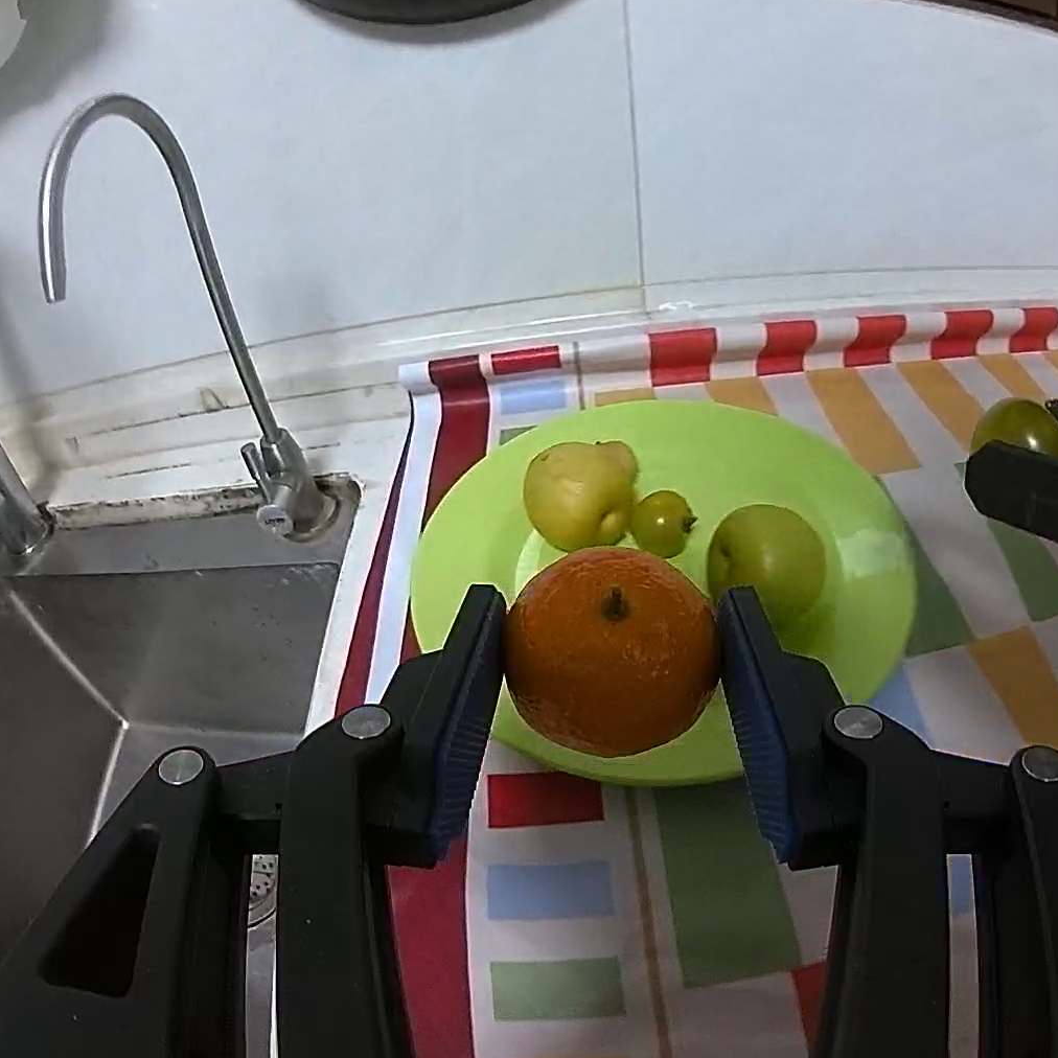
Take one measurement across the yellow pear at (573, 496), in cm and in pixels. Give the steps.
True size ≈ 5.0 cm
Edge pixels: (523, 498), (637, 495)
Apparent size = √((637 − 523)² + (498 − 495)²) = 114 px
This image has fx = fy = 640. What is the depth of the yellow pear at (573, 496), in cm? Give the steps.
Distance = focal length × true size ÷ apparent size = 640 × 5.0 ÷ 114 = 28.1 cm
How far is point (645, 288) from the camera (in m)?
0.397
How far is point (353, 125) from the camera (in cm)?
31.3
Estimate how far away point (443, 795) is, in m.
0.067
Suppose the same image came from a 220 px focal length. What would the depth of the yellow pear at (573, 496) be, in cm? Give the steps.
Distance = focal length × true size ÷ apparent size = 220 × 5.0 ÷ 114 = 9.6 cm
